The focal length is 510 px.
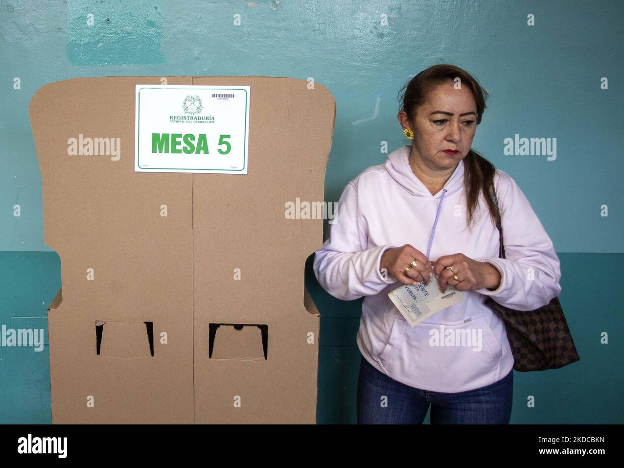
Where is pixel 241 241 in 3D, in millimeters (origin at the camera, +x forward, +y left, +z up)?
(1342, 186, -20)

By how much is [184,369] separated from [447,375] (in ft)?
2.30

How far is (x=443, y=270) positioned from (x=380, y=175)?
13.0 inches

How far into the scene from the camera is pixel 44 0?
1.93 metres

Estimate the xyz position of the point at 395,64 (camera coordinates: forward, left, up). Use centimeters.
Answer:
(199, -33, 66)

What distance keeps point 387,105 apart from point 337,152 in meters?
0.27

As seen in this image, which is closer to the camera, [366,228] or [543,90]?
[366,228]

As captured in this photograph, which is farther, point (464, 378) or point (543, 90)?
point (543, 90)

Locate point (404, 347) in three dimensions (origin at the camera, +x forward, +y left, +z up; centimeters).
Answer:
(138, -25, -31)

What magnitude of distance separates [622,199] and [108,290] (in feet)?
6.53

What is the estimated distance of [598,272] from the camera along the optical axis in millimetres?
2146

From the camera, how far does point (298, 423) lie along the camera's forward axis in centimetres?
140

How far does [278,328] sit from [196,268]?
27 cm

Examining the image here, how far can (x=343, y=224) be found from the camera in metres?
1.42

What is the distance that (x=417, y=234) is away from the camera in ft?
4.54

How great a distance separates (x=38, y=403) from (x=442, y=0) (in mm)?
2306

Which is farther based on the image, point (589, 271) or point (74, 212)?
point (589, 271)

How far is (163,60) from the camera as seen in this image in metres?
1.96

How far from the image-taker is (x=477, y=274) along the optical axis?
127 cm

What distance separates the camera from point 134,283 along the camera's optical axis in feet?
4.45
